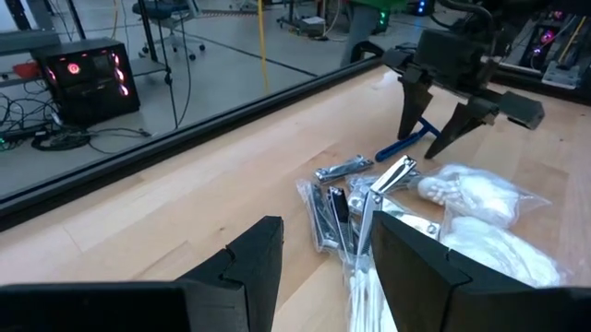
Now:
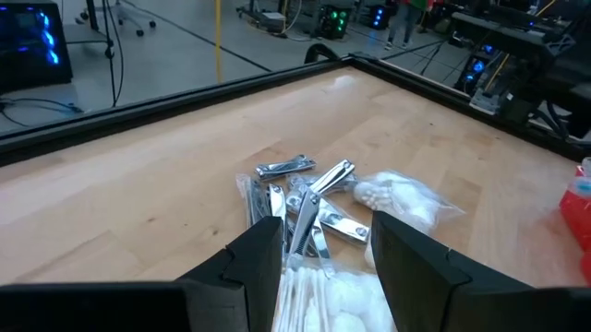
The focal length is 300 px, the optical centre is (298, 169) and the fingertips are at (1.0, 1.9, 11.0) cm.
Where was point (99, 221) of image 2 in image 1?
[177, 233]
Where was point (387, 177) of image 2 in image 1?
[453, 170]
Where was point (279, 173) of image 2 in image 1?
[338, 176]
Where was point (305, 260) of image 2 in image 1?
[372, 261]
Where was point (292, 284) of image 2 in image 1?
[363, 286]
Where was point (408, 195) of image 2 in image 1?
[480, 188]
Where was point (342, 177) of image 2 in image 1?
[403, 174]
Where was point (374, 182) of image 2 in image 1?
[439, 176]
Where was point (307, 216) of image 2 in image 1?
[369, 216]
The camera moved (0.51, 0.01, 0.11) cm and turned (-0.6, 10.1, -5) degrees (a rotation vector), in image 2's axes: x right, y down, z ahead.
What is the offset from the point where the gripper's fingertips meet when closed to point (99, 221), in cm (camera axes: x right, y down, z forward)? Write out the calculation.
Same point in image 1: (177, 233)
Lens distortion: small
Corrected for the turn = (177, 233) rotated by (0.6, -10.1, 5) degrees = (105, 221)
Parallax in x = 105 - 99 = 6 px, too small to triangulate
Estimated depth ~ 22.6 cm
Right of the camera ~ -15.2 cm
Down from the camera ~ 4.0 cm
From the fingertips = (right, down, depth) - fingertips = (-15.2, 4.0, 22.6) - (1.0, 1.9, 11.0) = (-16.2, 2.1, 11.6) cm
Would the fingertips close on that exact spot? no
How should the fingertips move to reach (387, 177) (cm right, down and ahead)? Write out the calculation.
Same point in image 1: (453, 170)
Lens distortion: small
Corrected for the turn = (453, 170) rotated by (0.6, -10.1, 5) degrees = (391, 177)
Parallax in x = 391 - 387 = 4 px, too small to triangulate
Estimated depth ~ 31.0 cm
Right of the camera = (x - centre x) * depth / focal length = (387 - 298) * 31.0 / 300 = 9.2 cm
Down from the camera = (y - centre y) * depth / focal length = (177 - 169) * 31.0 / 300 = 0.8 cm
From the fingertips = (right, down, depth) - fingertips = (9.2, 0.8, 31.0) - (1.0, 1.9, 11.0) = (8.2, -1.1, 20.0) cm
Would the fingertips close on that exact spot? no
